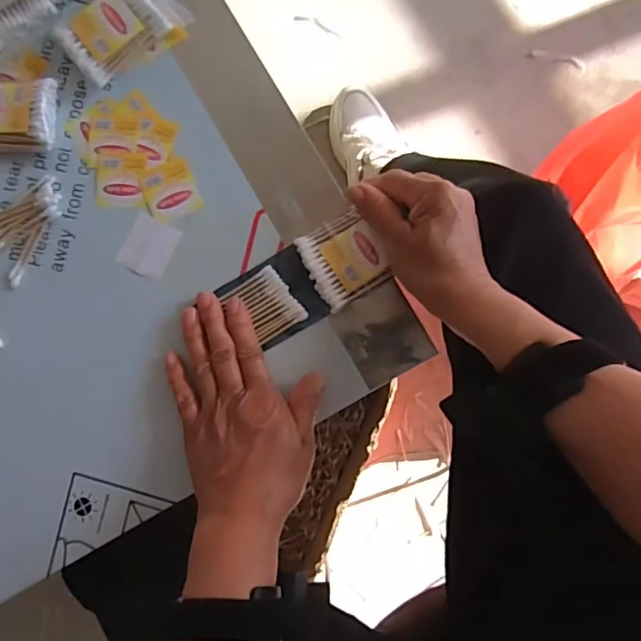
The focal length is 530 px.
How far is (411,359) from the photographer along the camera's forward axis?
40.6cm

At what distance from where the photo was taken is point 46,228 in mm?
401

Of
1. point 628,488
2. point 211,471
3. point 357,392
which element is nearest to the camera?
point 628,488

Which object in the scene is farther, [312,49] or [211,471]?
[312,49]

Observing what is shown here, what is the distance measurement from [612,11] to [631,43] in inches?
2.37

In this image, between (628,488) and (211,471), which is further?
(211,471)

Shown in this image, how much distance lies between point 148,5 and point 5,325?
268 millimetres

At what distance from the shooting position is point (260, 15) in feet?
2.88

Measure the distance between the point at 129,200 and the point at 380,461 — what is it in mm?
598

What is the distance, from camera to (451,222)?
0.35 meters

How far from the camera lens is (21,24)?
1.302 feet

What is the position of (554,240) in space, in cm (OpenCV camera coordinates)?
(16.6, -5.7, 39.8)

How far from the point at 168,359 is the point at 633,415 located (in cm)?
29.3

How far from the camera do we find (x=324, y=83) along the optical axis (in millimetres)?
873

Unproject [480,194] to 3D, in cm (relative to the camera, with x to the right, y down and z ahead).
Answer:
(12.1, -9.6, 42.0)

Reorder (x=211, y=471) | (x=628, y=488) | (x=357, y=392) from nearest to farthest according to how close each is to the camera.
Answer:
(x=628, y=488)
(x=211, y=471)
(x=357, y=392)

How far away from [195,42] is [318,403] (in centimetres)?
29.3

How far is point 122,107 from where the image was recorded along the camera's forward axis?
0.41 metres

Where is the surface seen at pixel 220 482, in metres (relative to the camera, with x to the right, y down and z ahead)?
(-0.067, 0.108, 0.348)

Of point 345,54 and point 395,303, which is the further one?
point 345,54

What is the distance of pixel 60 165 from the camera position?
406 millimetres

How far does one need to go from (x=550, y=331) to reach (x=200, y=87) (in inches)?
12.10

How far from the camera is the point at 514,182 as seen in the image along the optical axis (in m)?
0.41
